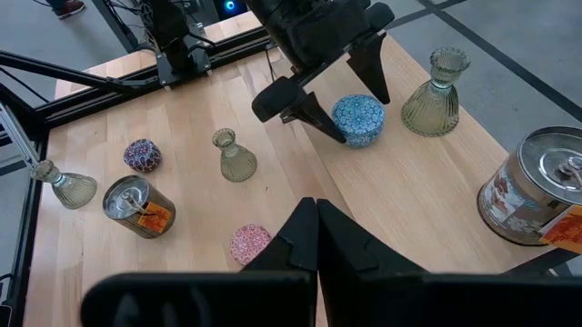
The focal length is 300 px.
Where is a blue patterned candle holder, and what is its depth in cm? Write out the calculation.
Position in the image: (358, 110)
Endpoints: (348, 96), (374, 140)
Size in the image = √((374 - 348)² + (140 - 96)²) = 51 px
Actual size ≈ 6.3 cm
Distance = focal length · actual size / size in the image = 300 · 6.3 / 51 = 37.1 cm
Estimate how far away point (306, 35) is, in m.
0.291
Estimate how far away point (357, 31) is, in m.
0.275
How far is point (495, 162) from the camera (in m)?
0.333
